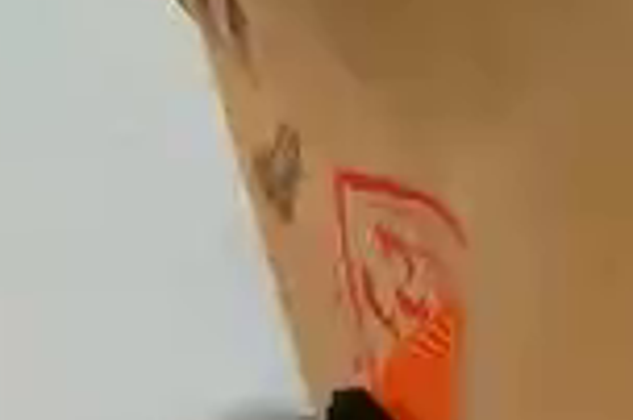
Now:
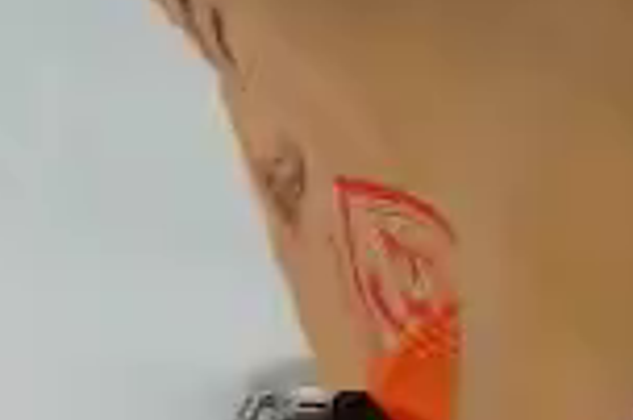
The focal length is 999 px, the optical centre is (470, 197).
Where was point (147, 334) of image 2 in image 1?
[78, 261]
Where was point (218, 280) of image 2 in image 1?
[167, 197]
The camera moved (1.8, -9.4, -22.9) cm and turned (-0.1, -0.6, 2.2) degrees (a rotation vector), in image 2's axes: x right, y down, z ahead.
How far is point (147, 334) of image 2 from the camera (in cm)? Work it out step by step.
In image 1: (78, 261)
Lens distortion: small
Corrected for the turn = (78, 261) rotated by (0.1, 0.6, -2.2) degrees = (93, 274)
Disparity in y = 274 - 334 = -60 px
Pixels from centre = 274 - 197 = 77 px
Depth = (focal length * move down - pixels from centre * move ahead) / disparity = (999 * (-9.4) - 77 * (-22.9)) / (-60) = (-9390.6 - (-1763.3)) / (-60) = -7627.3 / (-60) = 127.1 cm
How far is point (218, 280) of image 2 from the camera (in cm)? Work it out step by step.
In image 1: (167, 197)
Lens distortion: small
Corrected for the turn = (167, 197) rotated by (0.1, 0.6, -2.2) degrees = (179, 207)
Disparity in y = 207 - 280 = -73 px
Pixels from centre = 207 - 197 = 10 px
Depth = (focal length * move down - pixels from centre * move ahead) / disparity = (999 * (-9.4) - 10 * (-22.9)) / (-73) = (-9390.6 - (-229)) / (-73) = -9161.6 / (-73) = 125.5 cm
